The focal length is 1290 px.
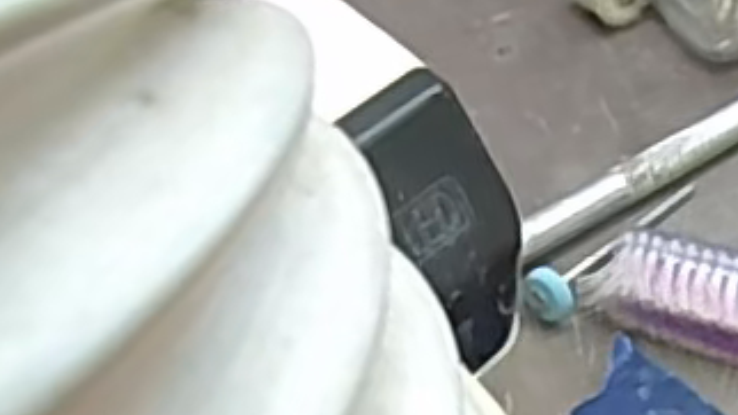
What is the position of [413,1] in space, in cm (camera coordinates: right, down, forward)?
(1.0, -4.6, 28.8)

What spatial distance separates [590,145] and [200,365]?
0.219 meters

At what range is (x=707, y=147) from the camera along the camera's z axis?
25.9 cm

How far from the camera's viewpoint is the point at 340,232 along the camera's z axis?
6.5 centimetres

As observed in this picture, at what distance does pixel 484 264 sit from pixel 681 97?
0.356ft

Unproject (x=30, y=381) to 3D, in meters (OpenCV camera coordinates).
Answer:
(-0.011, 0.006, 0.044)

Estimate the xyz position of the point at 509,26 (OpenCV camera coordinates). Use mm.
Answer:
(31, -40, 285)

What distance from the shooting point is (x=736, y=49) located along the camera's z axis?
278 mm

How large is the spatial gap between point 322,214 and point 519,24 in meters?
0.227

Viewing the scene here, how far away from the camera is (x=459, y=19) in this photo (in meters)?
0.286

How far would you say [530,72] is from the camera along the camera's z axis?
0.912 ft

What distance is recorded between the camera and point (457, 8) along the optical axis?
0.944 ft

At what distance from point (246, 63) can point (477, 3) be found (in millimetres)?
235

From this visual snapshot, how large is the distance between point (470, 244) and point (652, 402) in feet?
0.205

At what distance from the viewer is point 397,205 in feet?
0.583

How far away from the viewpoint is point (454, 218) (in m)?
0.182

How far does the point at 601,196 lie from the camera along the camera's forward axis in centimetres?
24.8
